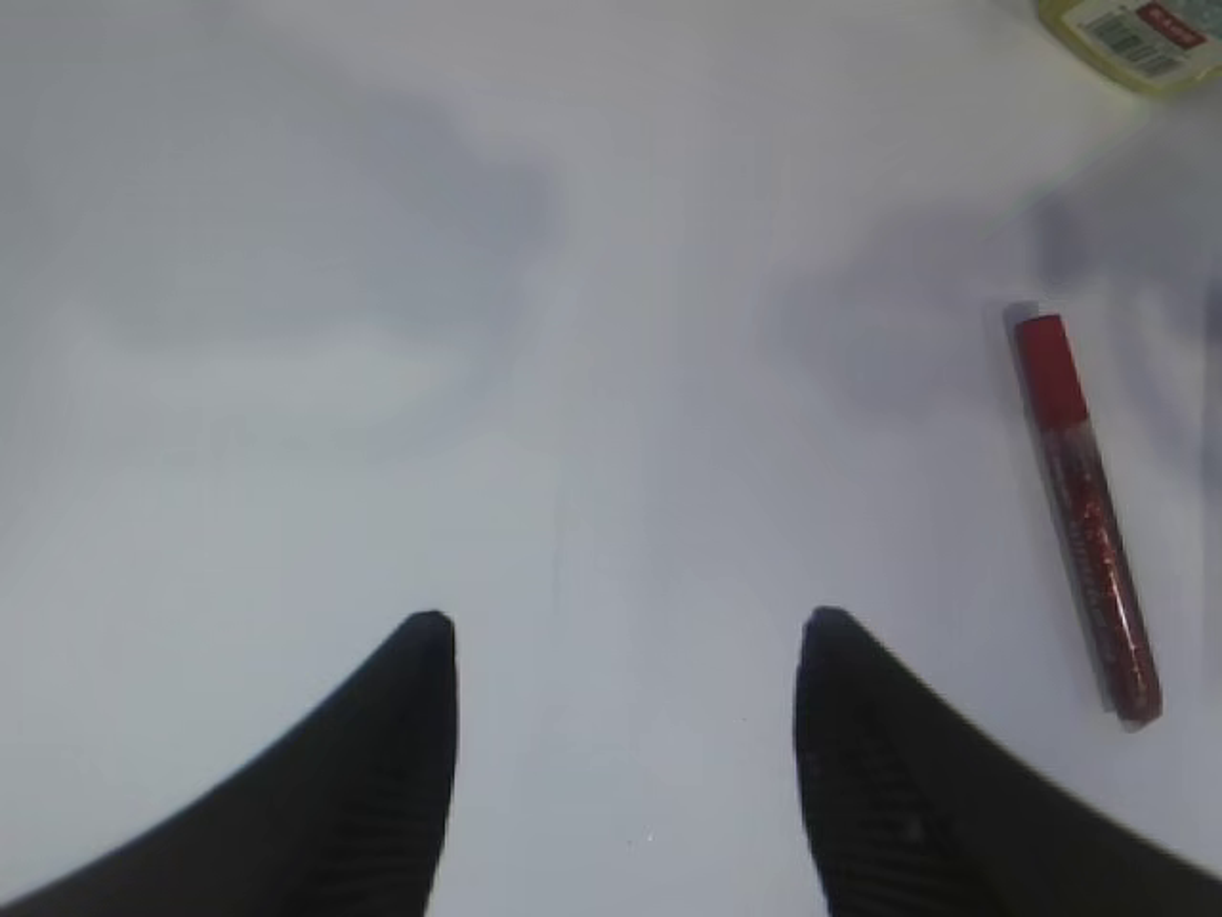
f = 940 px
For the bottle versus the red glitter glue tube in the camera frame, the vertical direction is up.
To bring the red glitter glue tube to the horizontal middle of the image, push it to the left.
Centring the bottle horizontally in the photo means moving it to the left.
